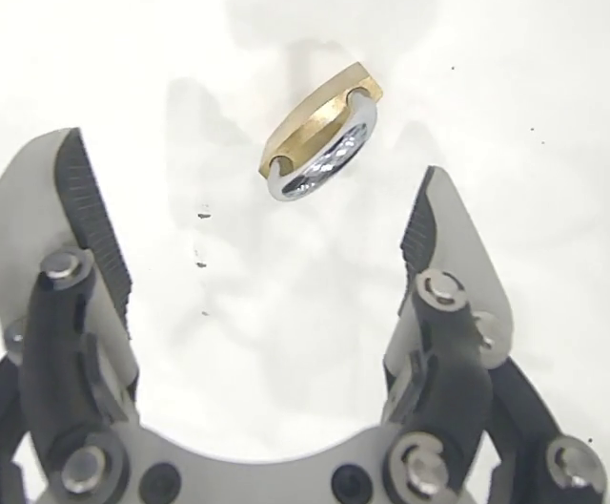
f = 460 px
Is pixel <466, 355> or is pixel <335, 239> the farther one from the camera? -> pixel <335, 239>
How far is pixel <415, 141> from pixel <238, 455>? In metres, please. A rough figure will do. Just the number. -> 0.19
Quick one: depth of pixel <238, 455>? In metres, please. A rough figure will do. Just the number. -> 0.26
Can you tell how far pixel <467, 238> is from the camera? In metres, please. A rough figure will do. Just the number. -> 0.09
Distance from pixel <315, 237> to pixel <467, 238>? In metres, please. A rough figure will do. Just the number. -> 0.10
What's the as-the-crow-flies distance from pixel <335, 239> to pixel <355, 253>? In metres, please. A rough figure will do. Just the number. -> 0.01
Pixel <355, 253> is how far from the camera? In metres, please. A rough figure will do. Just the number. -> 0.19
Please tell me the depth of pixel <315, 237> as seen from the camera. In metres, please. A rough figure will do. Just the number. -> 0.19
